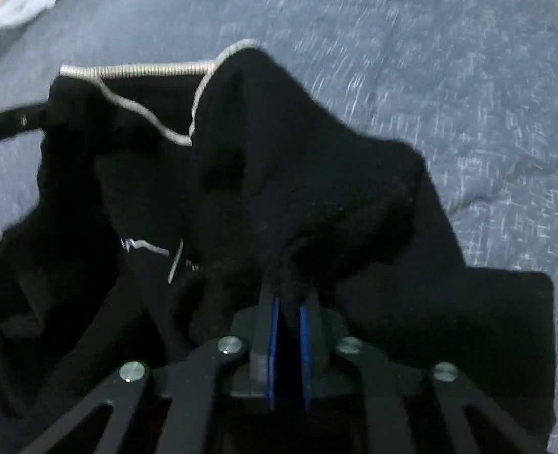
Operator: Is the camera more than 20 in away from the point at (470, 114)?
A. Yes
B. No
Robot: B. No
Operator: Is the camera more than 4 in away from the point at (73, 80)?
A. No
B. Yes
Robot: B. Yes
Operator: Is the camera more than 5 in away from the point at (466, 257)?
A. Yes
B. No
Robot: A. Yes
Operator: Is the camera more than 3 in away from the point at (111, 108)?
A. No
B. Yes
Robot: B. Yes
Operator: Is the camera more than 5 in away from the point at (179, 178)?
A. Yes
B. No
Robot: A. Yes
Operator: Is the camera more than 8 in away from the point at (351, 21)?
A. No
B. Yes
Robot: B. Yes
